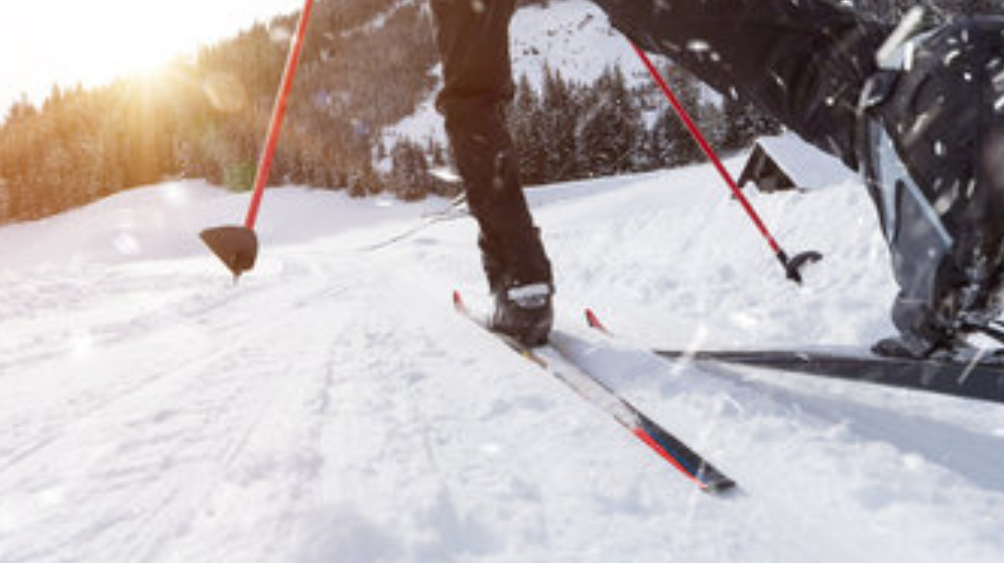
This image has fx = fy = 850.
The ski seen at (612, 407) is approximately 0.04 m in width.
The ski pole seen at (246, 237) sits 2.24 m from the camera.
